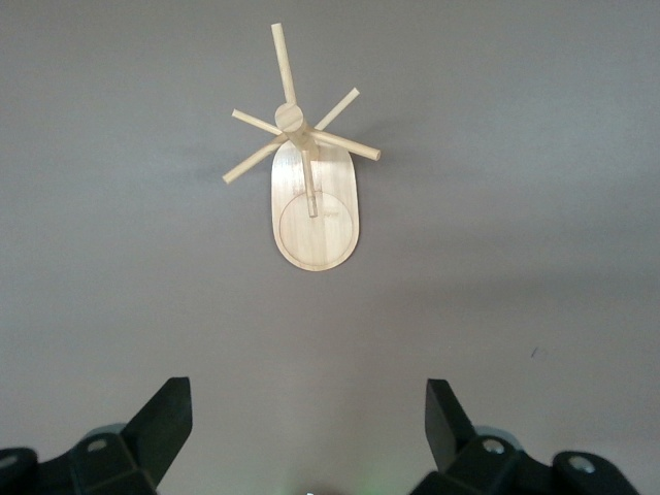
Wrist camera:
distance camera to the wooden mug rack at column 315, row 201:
46.8 centimeters
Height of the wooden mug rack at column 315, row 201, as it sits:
28.5 centimeters
